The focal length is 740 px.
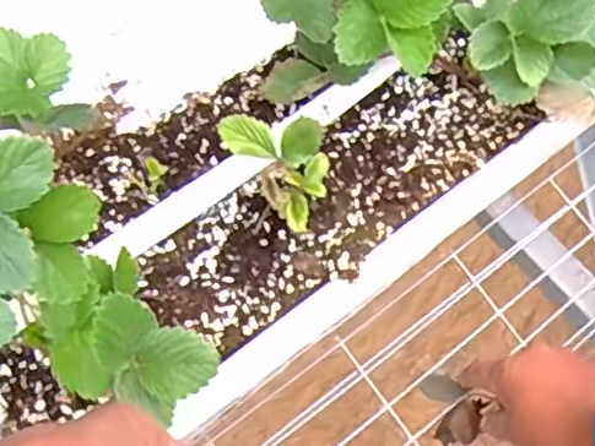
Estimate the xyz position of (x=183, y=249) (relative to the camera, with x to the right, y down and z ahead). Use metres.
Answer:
(-0.074, 0.017, 0.487)

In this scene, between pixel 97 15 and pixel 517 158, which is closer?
pixel 517 158

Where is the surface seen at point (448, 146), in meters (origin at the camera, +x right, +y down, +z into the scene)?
(0.106, -0.054, 0.520)

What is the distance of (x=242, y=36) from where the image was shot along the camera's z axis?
1.953 ft

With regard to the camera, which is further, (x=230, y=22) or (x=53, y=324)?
(x=230, y=22)

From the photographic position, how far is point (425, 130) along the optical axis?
1.717ft

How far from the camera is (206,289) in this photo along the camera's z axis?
0.47 meters

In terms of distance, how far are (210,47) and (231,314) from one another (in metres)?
0.24

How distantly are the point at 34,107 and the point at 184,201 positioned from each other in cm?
11.3

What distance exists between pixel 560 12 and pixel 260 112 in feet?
0.72

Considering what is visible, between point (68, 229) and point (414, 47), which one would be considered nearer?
point (68, 229)

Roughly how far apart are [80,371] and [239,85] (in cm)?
26.6

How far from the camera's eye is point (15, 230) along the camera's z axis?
0.34 m

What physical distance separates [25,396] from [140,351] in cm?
12.2

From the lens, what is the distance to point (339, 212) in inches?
19.21

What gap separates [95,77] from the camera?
584 millimetres

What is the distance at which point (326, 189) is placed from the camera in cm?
49.2

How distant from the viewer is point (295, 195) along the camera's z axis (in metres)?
0.47

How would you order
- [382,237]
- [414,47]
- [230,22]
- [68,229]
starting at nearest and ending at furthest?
1. [68,229]
2. [414,47]
3. [382,237]
4. [230,22]

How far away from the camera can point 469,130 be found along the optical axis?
516 mm

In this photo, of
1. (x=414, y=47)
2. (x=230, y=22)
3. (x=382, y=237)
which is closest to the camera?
(x=414, y=47)

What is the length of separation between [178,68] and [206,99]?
4.0cm

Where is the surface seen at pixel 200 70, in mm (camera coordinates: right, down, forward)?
(-76, -120, 586)
